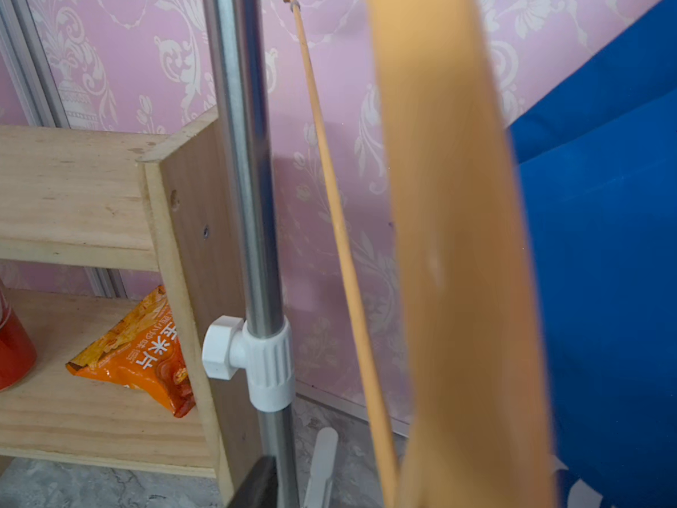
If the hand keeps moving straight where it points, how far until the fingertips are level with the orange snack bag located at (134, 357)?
23.4 cm along the approach axis.
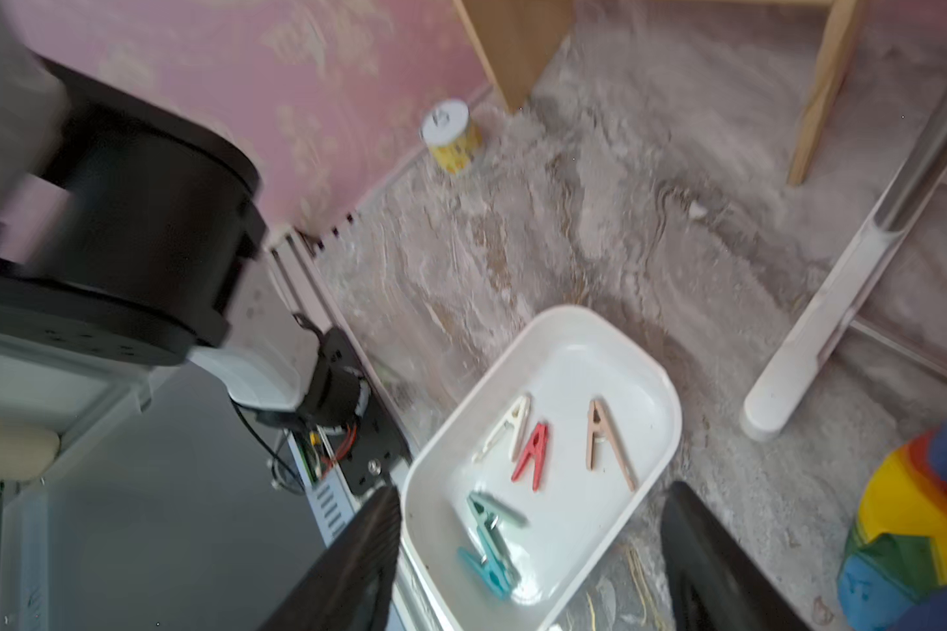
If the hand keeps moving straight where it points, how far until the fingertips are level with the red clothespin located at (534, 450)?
23.8 cm along the approach axis.
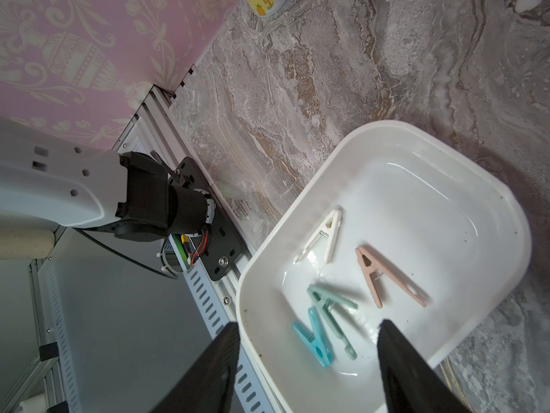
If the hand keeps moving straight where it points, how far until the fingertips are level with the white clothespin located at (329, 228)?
16.8 cm along the approach axis.
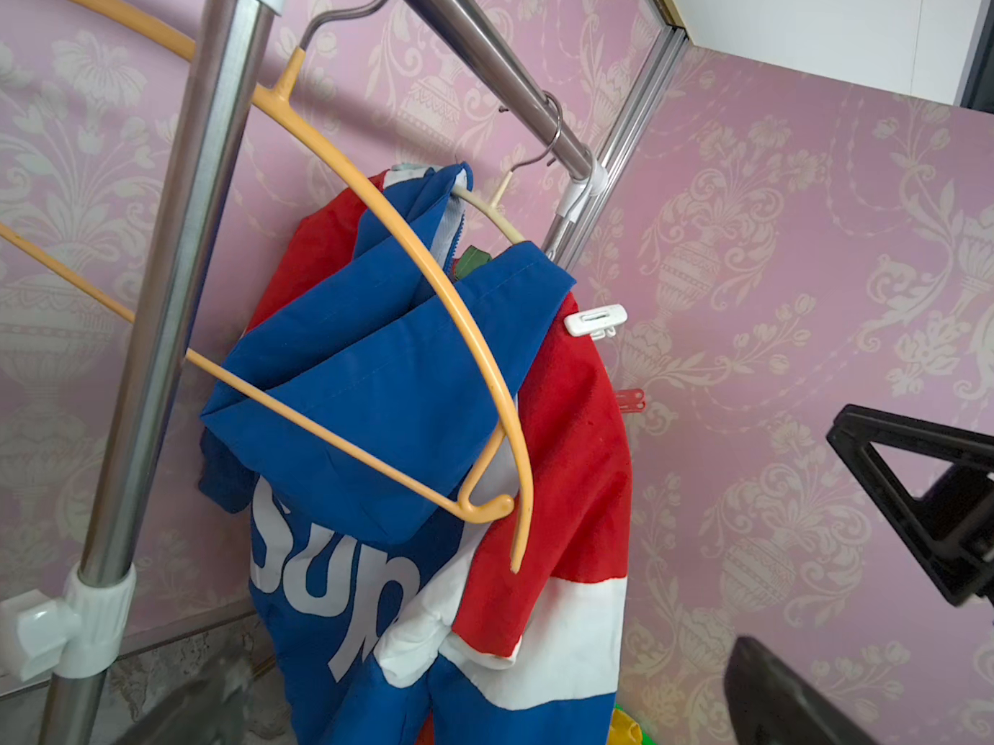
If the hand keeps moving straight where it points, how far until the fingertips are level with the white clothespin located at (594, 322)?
24.1 cm along the approach axis.
